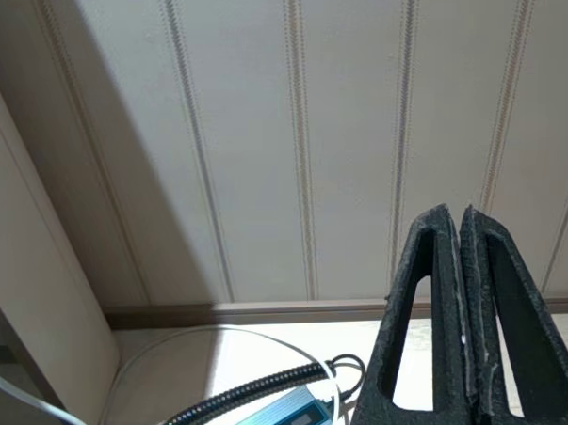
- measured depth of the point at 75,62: 0.531 m
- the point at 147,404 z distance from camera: 0.657 m
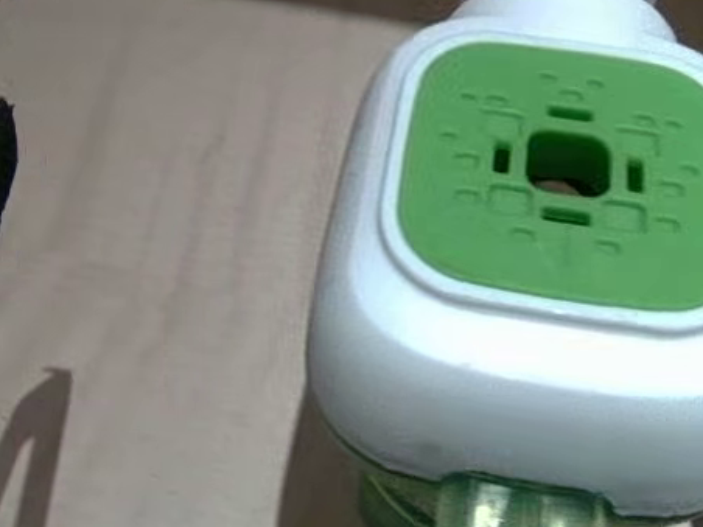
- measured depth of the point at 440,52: 0.121 m
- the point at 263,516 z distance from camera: 0.179 m
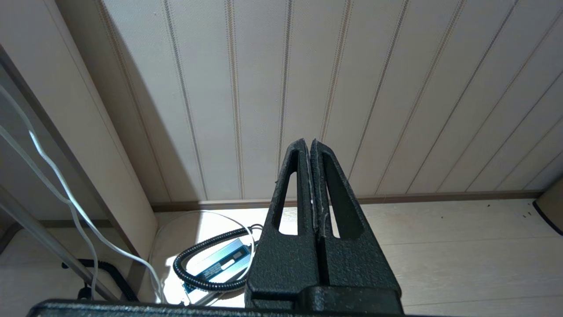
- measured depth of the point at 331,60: 0.481 m
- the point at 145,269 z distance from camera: 0.647 m
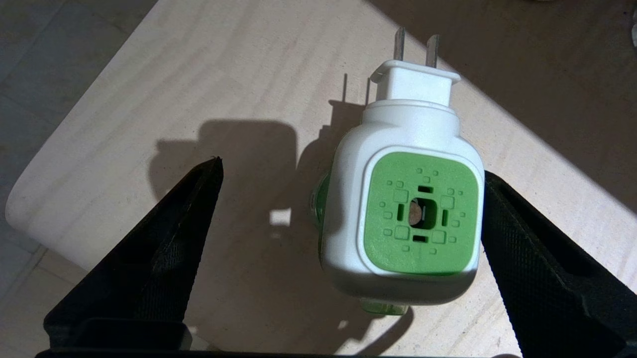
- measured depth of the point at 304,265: 0.180 m
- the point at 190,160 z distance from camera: 0.170 m
